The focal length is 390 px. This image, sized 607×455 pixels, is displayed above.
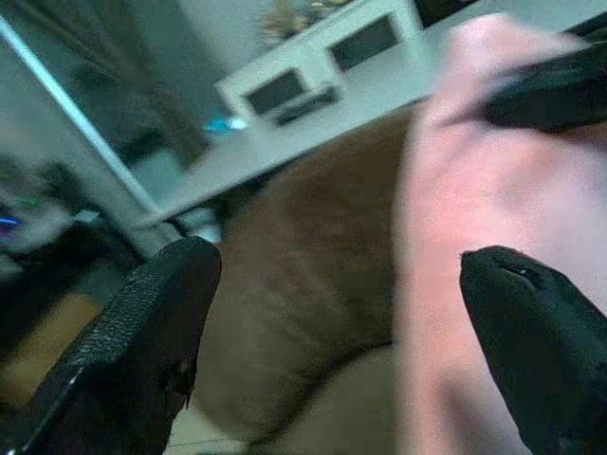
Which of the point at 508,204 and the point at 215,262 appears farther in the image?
the point at 508,204

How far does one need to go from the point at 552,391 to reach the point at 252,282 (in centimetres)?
65.2

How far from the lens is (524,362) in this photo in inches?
2.88

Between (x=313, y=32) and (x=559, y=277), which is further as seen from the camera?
(x=313, y=32)

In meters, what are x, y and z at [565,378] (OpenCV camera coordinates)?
(0.041, 0.024, 0.061)

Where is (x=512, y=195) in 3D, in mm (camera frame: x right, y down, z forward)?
(88, -13, 163)

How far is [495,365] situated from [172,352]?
0.069 m

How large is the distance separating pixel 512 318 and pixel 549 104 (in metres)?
0.120

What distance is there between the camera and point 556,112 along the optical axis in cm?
15.6

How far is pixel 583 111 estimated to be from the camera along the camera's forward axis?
14.9cm

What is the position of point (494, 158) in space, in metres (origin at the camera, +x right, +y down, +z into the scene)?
(0.086, -0.030, 0.173)

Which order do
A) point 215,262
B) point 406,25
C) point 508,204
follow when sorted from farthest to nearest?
point 406,25 → point 508,204 → point 215,262

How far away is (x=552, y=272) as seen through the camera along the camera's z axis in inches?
2.93

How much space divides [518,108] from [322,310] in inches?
23.42

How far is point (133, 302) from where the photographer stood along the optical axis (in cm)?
6.7

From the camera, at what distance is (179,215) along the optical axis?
0.968 meters

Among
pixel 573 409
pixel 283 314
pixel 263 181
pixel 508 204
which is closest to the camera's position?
pixel 573 409

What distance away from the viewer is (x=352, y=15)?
1.243 m

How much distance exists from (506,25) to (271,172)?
2.286 ft

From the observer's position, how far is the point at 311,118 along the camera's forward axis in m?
1.004

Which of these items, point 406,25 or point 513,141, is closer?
point 513,141

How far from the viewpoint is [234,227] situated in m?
0.764
